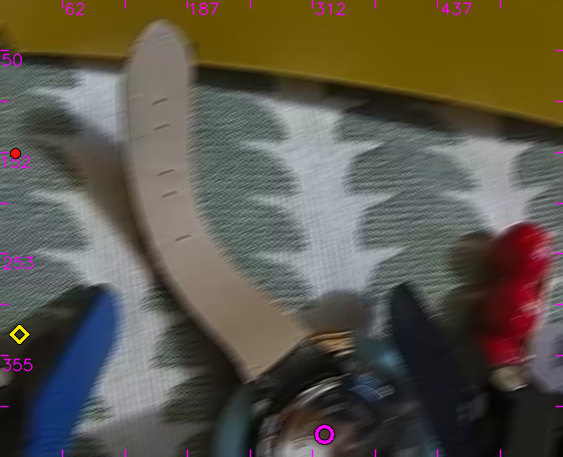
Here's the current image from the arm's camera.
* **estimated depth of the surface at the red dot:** 11.2cm
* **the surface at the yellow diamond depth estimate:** 10.3cm
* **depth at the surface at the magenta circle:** 10.9cm
